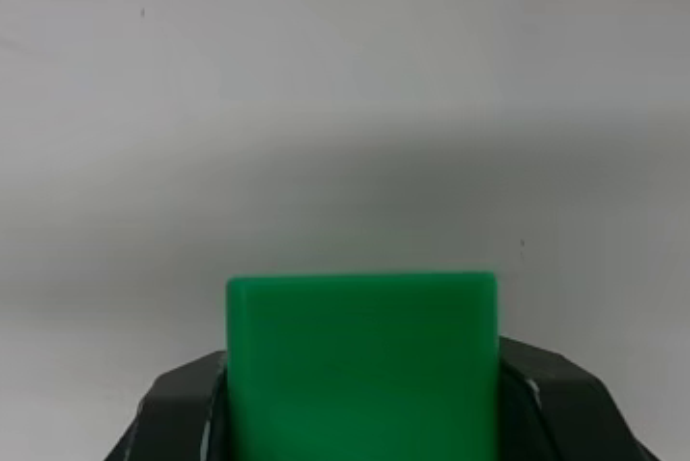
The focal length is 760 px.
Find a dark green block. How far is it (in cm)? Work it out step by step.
Pixel: (361, 375)
Edges: (232, 410), (494, 410)
Size in pixels = 494 - 232 = 262 px
True size ~ 2.7 cm
Depth = focal length * true size / size in pixels = 760 * 2.7 / 262 = 7.8 cm
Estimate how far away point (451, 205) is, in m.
0.102
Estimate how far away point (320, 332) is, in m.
0.078
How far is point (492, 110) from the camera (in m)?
0.102
